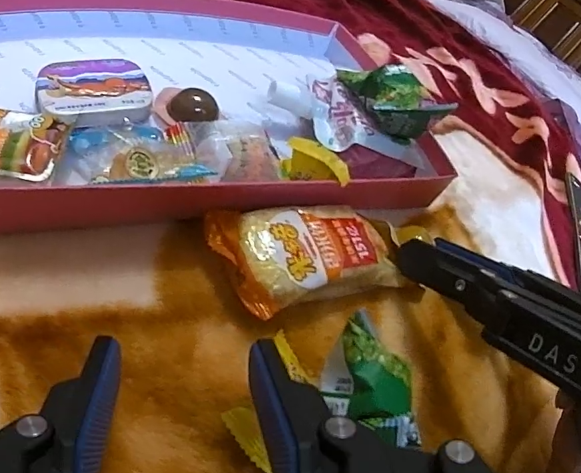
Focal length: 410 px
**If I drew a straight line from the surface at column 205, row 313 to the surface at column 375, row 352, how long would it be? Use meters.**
Best guess: 0.068m.

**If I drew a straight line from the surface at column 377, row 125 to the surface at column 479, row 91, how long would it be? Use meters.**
Best guess: 0.370m.

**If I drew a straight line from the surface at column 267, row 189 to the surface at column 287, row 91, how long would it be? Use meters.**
Best guess: 0.083m.

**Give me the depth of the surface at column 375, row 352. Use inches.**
It's 5.2in away.

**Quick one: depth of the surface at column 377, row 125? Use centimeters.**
Roughly 22.9cm.

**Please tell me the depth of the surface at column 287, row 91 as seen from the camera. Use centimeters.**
22.2cm from the camera.

